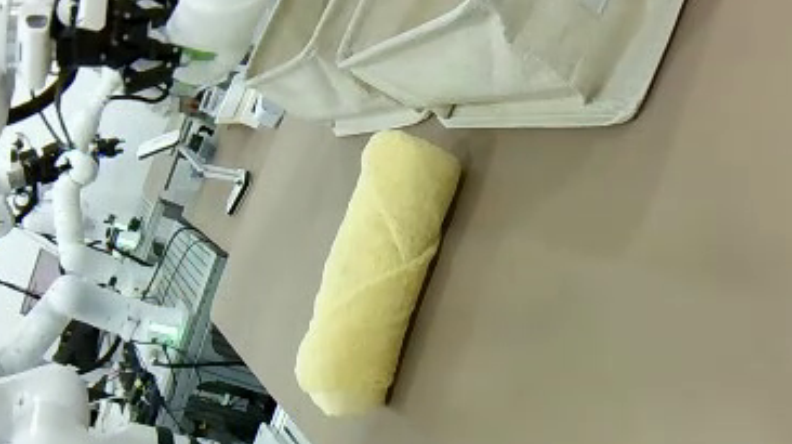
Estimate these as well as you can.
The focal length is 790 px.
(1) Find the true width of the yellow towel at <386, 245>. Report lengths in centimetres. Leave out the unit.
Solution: 7.6
